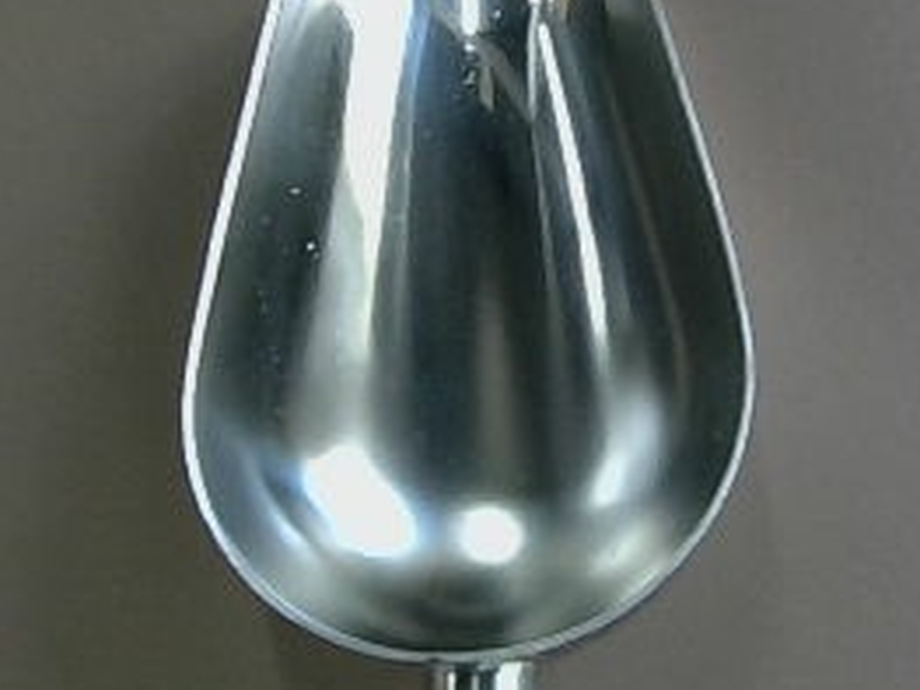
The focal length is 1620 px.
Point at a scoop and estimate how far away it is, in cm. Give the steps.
Pixel: (470, 359)
Opposite edges: (187, 451), (675, 560)
Apparent span = sqrt((675 - 187)^2 + (560 - 451)^2) = 500 px
Physical span ≈ 8.6 cm
Depth = focal length * physical span / apparent span = 1620 * 8.6 / 500 = 27.9 cm
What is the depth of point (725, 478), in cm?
27.5
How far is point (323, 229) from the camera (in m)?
0.297
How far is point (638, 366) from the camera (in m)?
0.289
